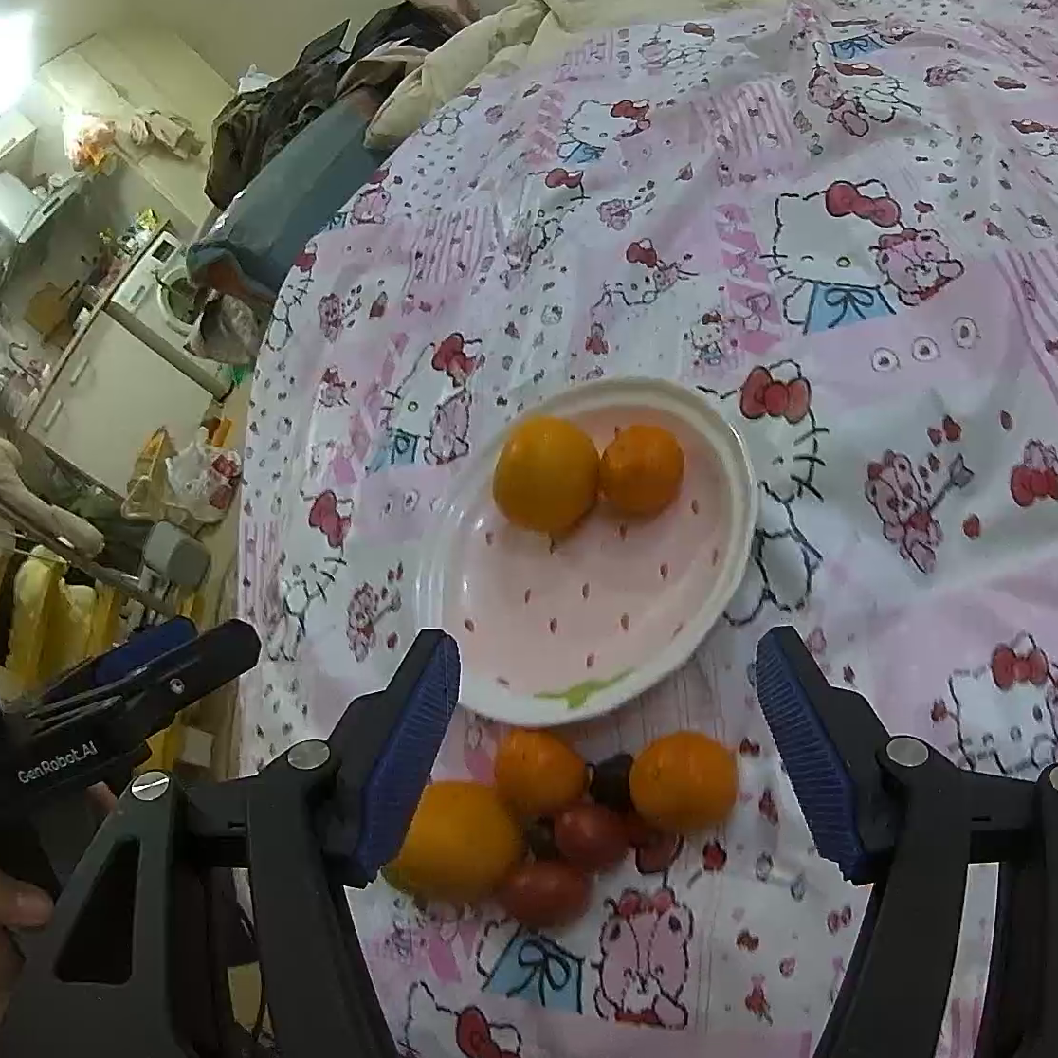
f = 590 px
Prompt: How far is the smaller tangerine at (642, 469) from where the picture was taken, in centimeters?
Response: Roughly 28.6 centimeters.

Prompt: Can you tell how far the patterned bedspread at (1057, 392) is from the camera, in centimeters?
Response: That's 20.4 centimeters.

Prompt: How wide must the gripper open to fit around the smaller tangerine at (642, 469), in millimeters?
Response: Looks like 43 millimeters.

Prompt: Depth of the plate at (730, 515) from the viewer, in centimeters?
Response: About 26.3 centimeters from the camera.

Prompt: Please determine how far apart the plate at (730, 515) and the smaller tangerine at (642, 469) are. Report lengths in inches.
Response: They're about 2.0 inches apart.

